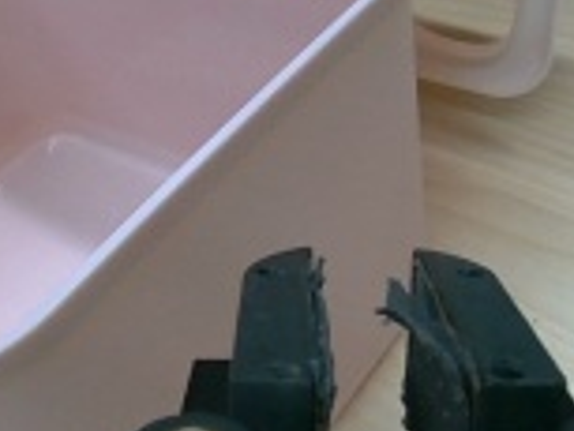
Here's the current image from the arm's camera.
(1) Please compute the straight-line distance between the pink box at pixel <24, 193> and the point at <414, 208>. Give it in inches.
Solution: 7.5
(2) Which one's nearer, the point at <151, 204> or the point at <523, 208>?
Solution: point at <151, 204>
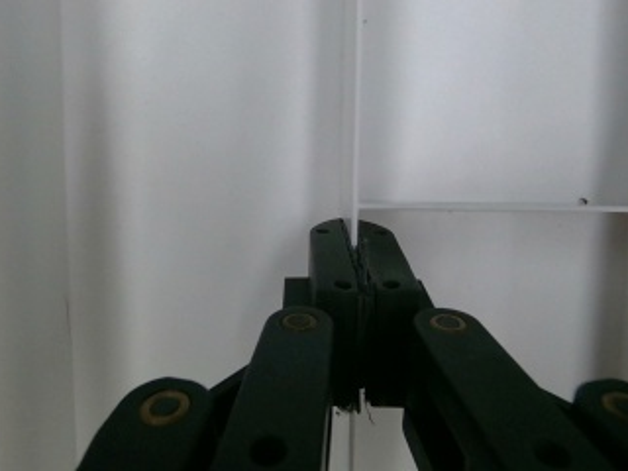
(3) Please compute the straight-line distance between the point at <428, 146> and the point at <110, 373>. Give it in inches.
Solution: 6.5
(4) Which one's nearer, the point at <367, 234> or the point at <521, 169>?
Solution: point at <367, 234>
